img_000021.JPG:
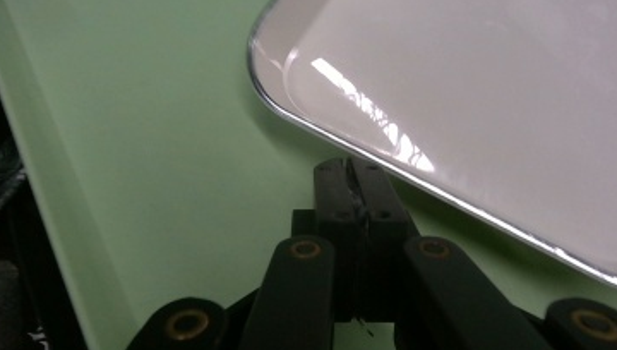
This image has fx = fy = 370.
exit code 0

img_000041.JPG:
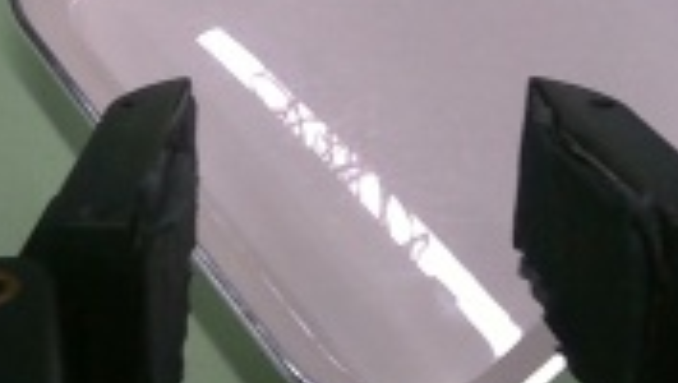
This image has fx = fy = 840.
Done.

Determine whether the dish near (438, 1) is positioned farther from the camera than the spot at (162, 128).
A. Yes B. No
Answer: A.
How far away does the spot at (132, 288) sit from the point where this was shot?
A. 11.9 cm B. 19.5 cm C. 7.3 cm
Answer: C.
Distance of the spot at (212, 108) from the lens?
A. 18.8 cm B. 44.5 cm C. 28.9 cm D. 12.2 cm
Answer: A.
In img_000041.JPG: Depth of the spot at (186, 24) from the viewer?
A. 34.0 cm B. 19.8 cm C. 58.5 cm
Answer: B.
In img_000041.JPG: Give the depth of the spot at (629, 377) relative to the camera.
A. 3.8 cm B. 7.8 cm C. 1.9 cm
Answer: B.
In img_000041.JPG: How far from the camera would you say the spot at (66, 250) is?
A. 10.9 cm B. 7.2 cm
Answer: B.
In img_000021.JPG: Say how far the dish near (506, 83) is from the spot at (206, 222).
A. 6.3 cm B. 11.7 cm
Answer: B.
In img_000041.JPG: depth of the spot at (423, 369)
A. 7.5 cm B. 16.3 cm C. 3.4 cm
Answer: B.
